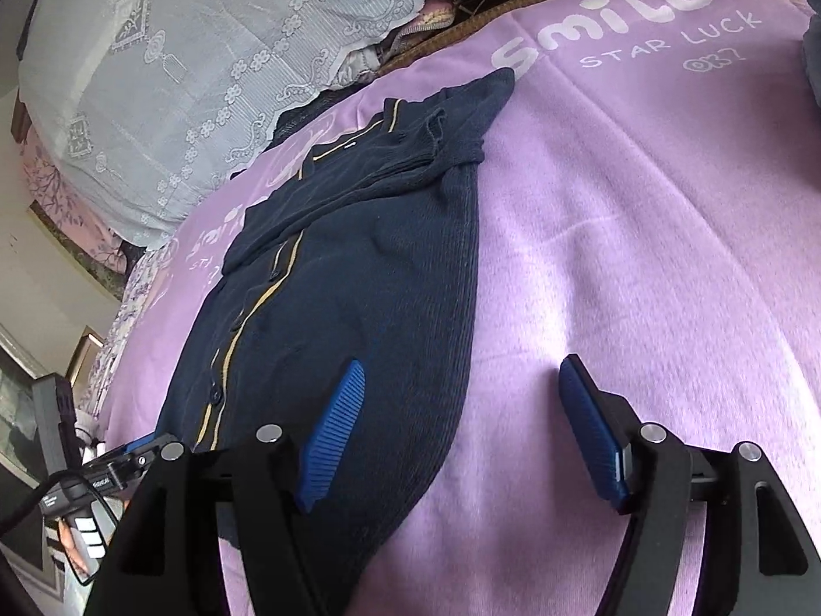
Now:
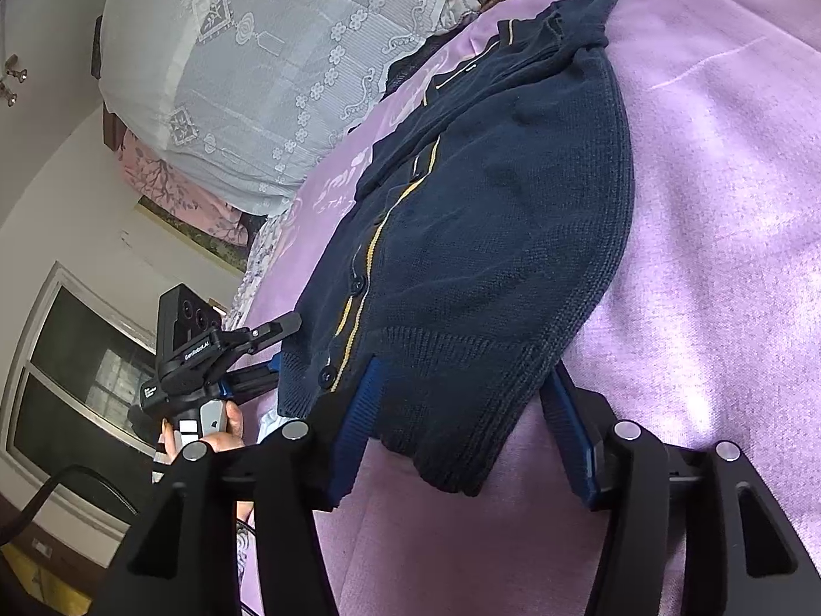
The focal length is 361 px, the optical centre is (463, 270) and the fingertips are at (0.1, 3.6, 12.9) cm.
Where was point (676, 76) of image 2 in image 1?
[543, 241]
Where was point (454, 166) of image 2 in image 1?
[310, 279]
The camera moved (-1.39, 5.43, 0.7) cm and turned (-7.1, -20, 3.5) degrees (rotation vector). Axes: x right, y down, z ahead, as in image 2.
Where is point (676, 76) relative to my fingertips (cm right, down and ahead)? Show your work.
Same point in image 1: (543, 241)
Lens distortion: too large to triangulate
Depth: about 13.0 cm
Right of the camera: about 10.1 cm
Down from the camera: about -9.2 cm
From the fingertips = (right, down, depth) - fingertips = (10.1, -9.2, 13.0) - (0.1, 3.6, 12.9) = (10.0, -12.8, 0.1) cm
If I closed now, would that point be between the fingertips? no
